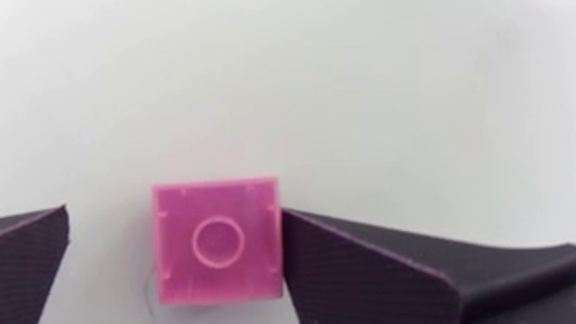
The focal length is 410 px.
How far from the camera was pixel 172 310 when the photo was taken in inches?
4.70

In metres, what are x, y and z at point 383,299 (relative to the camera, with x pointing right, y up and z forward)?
(0.017, -0.023, 0.066)

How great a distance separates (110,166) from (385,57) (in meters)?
0.097

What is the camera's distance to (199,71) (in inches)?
4.85

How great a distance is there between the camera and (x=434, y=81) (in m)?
0.139

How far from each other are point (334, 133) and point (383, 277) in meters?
0.070

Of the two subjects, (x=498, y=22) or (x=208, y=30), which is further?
(x=498, y=22)

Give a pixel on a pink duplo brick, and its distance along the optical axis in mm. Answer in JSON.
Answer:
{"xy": [216, 244], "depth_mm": 101}

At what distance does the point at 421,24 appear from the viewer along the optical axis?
139mm

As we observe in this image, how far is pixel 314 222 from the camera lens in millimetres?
87

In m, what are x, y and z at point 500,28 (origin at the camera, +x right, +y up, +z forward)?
(0.090, 0.049, 0.147)

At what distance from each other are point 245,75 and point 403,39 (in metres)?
0.058

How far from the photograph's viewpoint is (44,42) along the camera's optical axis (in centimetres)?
11.4

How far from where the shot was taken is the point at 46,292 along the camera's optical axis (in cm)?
8.2

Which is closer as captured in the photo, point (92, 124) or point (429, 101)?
point (92, 124)

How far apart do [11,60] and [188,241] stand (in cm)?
8.5

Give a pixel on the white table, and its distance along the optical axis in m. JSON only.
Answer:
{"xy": [334, 30], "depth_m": 0.132}

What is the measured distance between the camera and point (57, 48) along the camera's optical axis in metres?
0.114

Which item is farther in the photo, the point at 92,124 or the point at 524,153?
the point at 524,153
